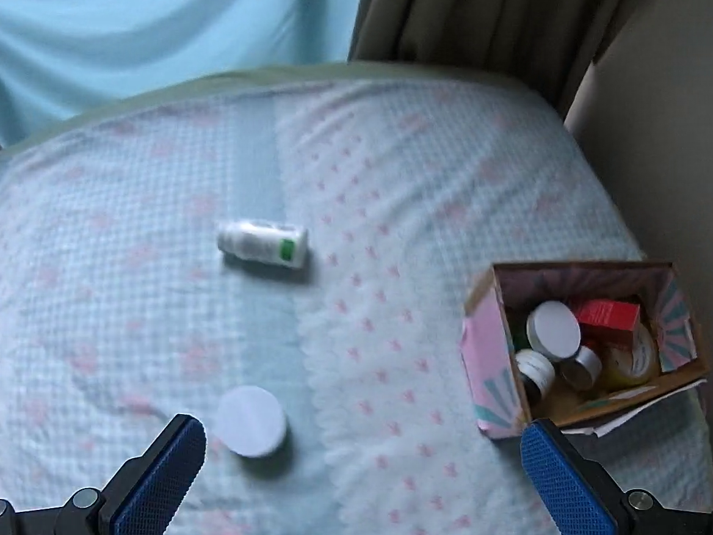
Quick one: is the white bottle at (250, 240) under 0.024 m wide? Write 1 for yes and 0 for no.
0
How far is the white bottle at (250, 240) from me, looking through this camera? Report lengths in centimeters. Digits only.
43.6
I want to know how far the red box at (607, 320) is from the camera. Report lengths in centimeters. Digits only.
39.6
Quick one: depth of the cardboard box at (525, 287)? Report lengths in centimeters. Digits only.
41.2
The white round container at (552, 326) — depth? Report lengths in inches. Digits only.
15.9
